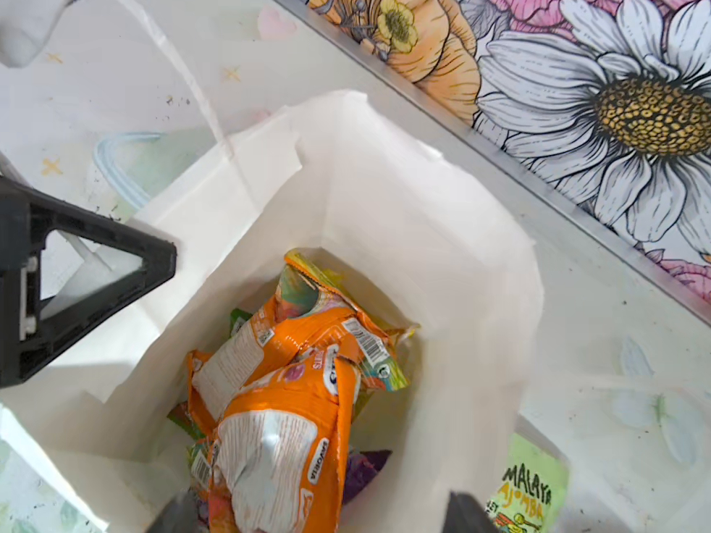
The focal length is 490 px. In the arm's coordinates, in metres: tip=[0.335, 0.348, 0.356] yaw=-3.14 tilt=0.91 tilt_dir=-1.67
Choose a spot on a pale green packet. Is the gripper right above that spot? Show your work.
Pale green packet: at (531, 484)
Where the gripper would land: (275, 500)
Error right in the picture ≈ 0.224 m
Error up in the picture ≈ 0.005 m
Picture right, in the arm's axes = (cos(yaw), sin(yaw)) = (cos(-3.14), sin(-3.14)) = (-1.000, -0.002)
Picture up, in the arm's axes = (-sin(yaw), cos(yaw)) = (0.002, -1.000)
Move = error right * picture right + error up * picture up = 0.224 * (-1.000, -0.002) + 0.005 * (0.002, -1.000) = (-0.224, -0.005) m
Target = tip + move = (0.335, 0.348) + (-0.224, -0.005) = (0.111, 0.343) m
Length of the move = sqrt((-0.224)^2 + (-0.005)^2) = 0.224 m
Lined up (within 0.02 m)? 0.224 >= 0.02, so no
